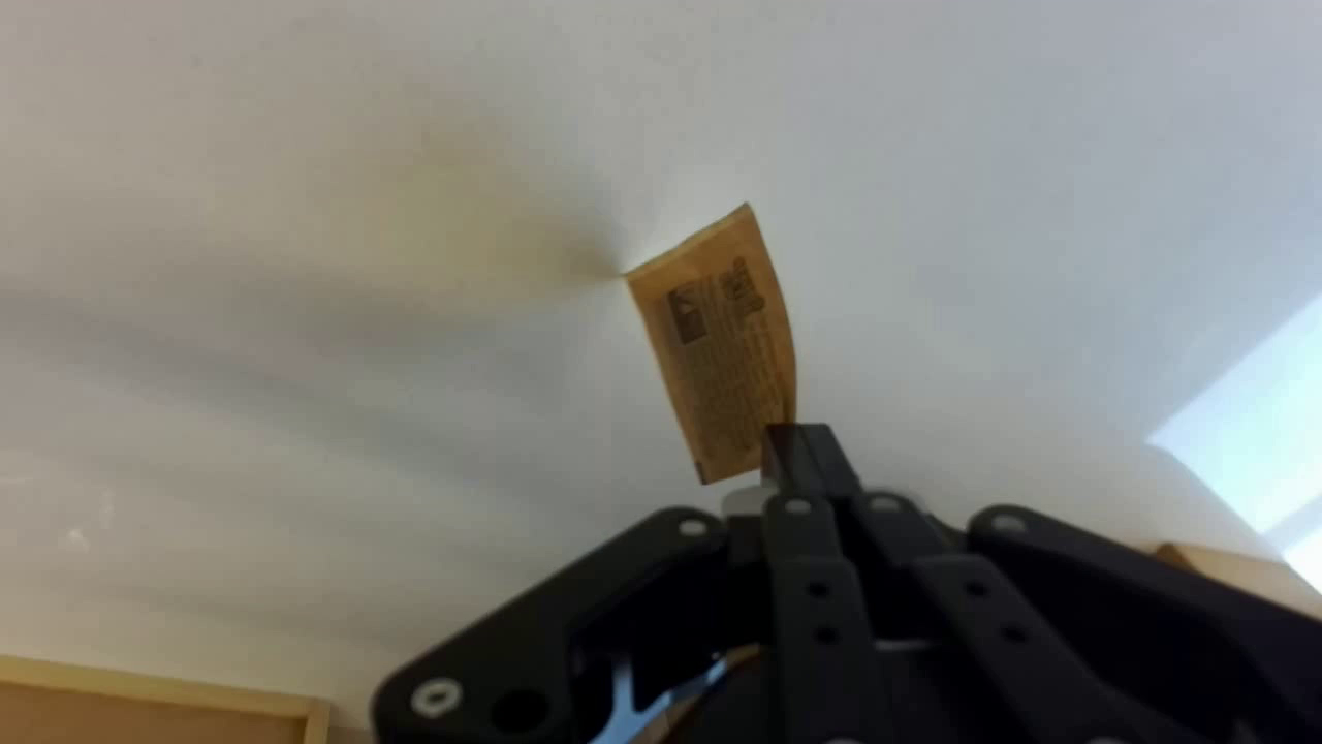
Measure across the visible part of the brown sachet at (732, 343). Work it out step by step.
Physical size ≈ 3.2 cm
Edge pixels: (660, 370), (789, 322)
Size in the image = √((789 − 660)² + (370 − 322)²) = 138 px
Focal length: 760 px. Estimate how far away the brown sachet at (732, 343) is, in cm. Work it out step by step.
Distance from the camera = focal length × physical size / size in the image = 760 × 3.2 / 138 = 17.6 cm
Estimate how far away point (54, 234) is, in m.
0.171
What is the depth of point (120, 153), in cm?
16.3
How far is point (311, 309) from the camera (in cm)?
19.5
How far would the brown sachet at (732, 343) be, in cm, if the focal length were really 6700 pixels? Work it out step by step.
Distance from the camera = focal length × physical size / size in the image = 6700 × 3.2 / 138 = 155.4 cm
